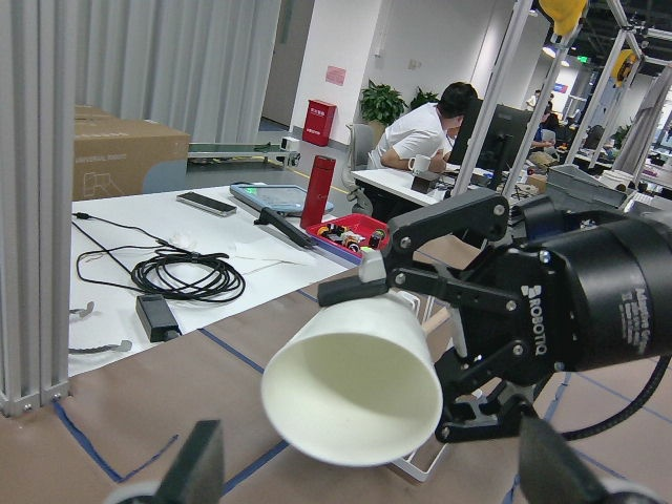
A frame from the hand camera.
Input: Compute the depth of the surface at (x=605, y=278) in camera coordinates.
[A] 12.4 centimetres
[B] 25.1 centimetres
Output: B
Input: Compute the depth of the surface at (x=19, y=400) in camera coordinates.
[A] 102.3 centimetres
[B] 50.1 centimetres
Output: B
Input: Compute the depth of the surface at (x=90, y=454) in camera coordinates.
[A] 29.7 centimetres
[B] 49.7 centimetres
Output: B
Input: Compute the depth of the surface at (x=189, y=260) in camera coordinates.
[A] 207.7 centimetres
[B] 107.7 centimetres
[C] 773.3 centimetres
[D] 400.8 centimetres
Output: B
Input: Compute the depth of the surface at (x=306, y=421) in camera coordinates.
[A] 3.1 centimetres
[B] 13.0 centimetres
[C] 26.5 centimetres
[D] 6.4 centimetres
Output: C
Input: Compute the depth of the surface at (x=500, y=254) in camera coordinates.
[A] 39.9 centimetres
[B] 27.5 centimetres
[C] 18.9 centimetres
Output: B
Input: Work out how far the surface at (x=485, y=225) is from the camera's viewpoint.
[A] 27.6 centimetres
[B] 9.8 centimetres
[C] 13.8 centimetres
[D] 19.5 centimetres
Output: A
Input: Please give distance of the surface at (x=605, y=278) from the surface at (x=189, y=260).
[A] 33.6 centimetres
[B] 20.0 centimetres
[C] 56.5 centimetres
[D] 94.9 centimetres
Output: D
